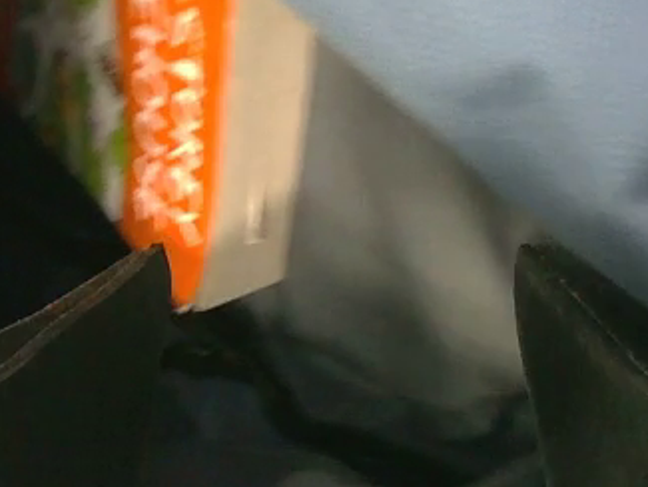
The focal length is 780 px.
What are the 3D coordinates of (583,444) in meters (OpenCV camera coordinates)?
(0.034, 0.026, 0.104)

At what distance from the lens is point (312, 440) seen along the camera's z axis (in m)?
0.225

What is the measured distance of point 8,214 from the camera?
23.5 cm

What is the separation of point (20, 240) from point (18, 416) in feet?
0.504

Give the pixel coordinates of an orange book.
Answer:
(154,62)

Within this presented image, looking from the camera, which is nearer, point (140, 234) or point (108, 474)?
point (108, 474)

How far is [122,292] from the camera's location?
0.127 metres

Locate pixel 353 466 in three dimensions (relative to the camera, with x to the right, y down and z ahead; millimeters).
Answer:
(8, 59, 217)

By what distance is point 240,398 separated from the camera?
23.1cm

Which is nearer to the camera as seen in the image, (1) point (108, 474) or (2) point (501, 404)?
(1) point (108, 474)

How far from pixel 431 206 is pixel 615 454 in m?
0.095

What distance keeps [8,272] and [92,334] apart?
133mm

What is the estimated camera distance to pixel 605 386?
9.3cm

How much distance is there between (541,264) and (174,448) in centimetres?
14.2

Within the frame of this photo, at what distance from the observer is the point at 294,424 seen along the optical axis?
227 millimetres

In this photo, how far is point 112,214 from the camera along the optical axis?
21.5 centimetres

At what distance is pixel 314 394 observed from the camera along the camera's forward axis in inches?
8.83

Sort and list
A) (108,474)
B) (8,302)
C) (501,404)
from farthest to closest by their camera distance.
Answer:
(8,302) → (501,404) → (108,474)
